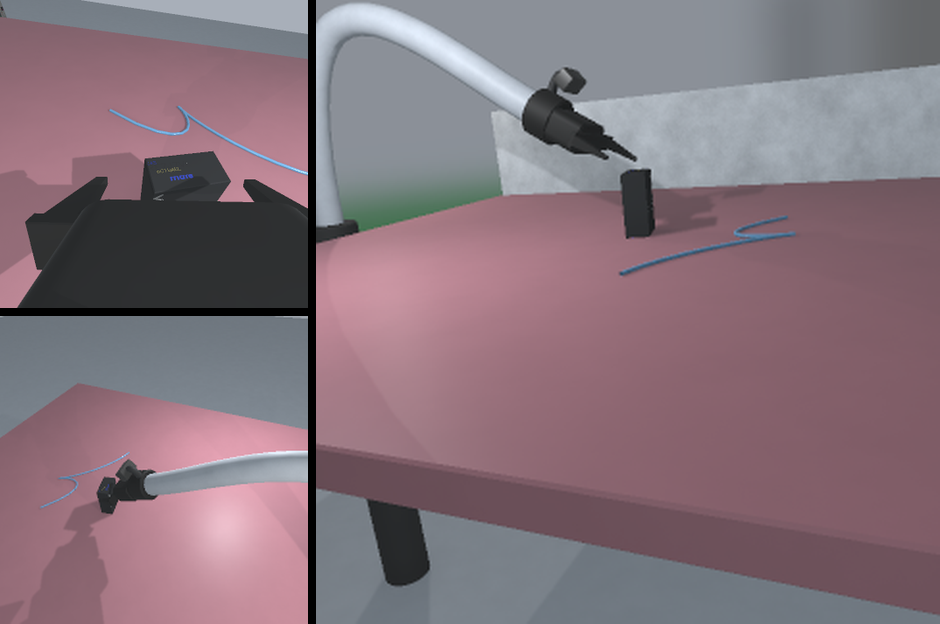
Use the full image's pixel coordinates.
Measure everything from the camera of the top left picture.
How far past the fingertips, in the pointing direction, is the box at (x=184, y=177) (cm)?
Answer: 2.2 centimeters
